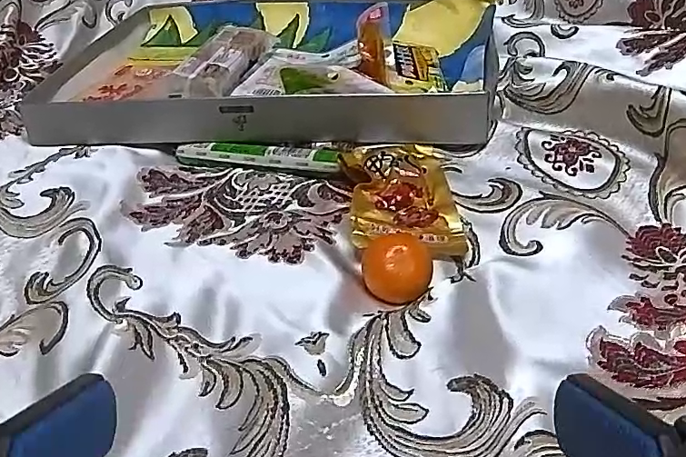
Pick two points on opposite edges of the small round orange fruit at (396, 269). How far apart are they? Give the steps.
Real size: about 3.5 cm
Edges: (361, 269), (432, 269)
Size in the image = 432 - 361 = 71 px
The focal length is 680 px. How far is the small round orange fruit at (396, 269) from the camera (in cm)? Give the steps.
Depth = focal length * real size / size in the image = 680 * 3.5 / 71 = 33.5 cm
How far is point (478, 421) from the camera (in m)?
0.25
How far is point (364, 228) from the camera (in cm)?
35.8
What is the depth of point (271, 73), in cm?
54.2
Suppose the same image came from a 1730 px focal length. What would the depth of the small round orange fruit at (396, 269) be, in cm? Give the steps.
Depth = focal length * real size / size in the image = 1730 * 3.5 / 71 = 85.3 cm
